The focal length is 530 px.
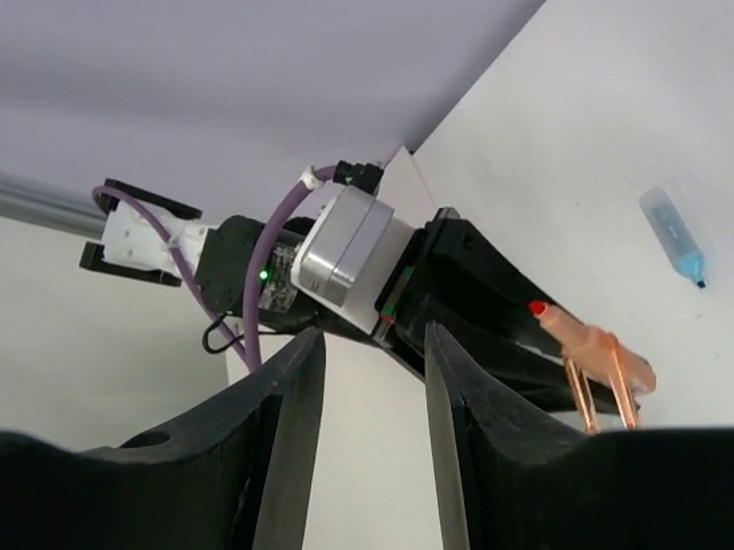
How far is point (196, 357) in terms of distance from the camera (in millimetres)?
1070

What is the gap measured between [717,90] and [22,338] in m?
1.002

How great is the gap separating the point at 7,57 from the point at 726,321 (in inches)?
29.10

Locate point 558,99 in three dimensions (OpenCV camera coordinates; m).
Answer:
(0.218, -0.199, 0.587)

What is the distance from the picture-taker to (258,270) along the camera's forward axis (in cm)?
27.0

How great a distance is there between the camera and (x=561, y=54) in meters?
0.598

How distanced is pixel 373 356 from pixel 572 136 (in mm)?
388

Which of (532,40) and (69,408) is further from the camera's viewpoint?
(69,408)

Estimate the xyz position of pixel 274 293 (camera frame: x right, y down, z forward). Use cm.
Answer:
(-4.9, 1.0, 28.5)

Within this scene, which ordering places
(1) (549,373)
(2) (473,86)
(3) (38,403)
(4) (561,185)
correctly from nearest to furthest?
1. (1) (549,373)
2. (4) (561,185)
3. (2) (473,86)
4. (3) (38,403)

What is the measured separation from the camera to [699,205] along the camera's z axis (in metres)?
0.444

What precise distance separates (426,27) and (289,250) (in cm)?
49.7

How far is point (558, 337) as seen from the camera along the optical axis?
22.8 cm

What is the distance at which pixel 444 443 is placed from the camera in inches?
3.51

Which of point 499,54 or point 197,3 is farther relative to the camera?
point 499,54

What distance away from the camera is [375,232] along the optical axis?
0.215 meters

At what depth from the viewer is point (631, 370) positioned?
233 mm

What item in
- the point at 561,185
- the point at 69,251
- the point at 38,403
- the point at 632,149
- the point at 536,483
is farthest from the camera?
the point at 38,403

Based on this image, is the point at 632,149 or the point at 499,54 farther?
the point at 499,54

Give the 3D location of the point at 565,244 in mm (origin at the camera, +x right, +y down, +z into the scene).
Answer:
(207, -32, 543)

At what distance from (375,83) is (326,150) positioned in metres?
0.125

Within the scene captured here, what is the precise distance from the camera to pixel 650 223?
47.5 cm
